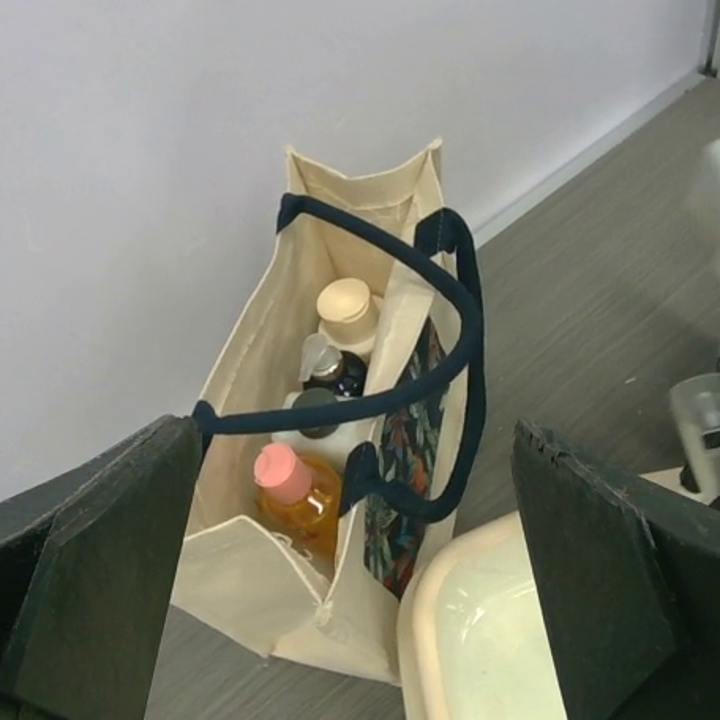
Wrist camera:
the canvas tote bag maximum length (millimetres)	417
